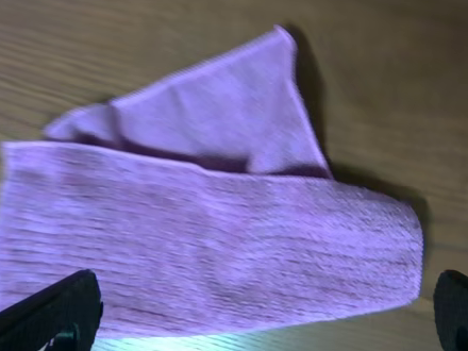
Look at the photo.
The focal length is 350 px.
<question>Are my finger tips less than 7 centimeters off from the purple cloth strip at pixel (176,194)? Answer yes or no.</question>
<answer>No.</answer>
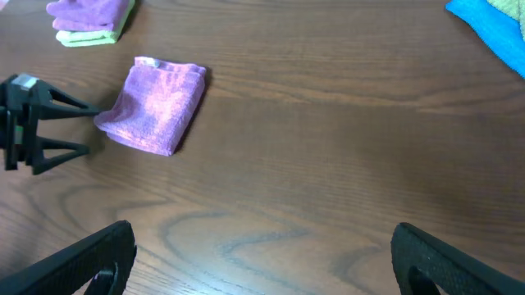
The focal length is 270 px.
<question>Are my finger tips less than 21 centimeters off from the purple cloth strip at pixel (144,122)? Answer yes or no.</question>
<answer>No.</answer>
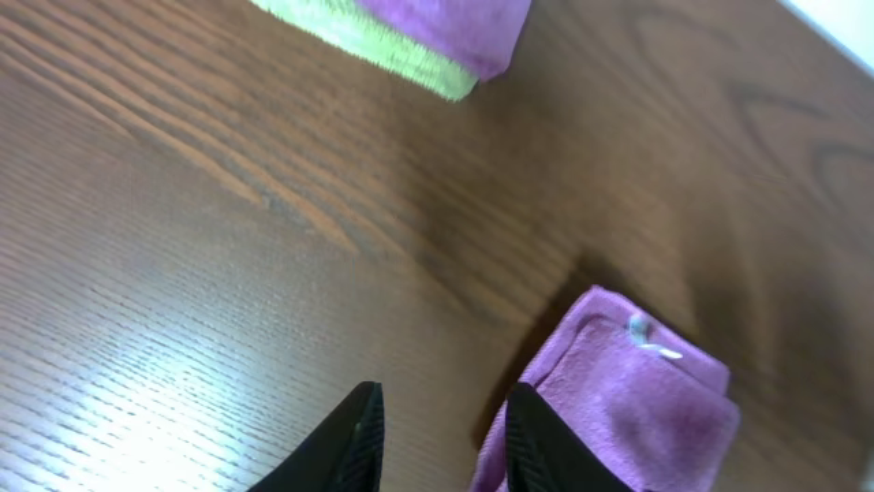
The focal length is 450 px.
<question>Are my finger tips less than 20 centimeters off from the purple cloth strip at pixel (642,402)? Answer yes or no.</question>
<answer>No.</answer>
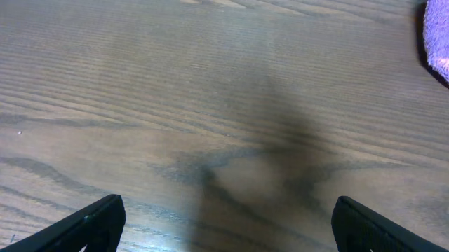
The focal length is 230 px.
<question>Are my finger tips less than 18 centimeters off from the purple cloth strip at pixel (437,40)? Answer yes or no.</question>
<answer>No.</answer>
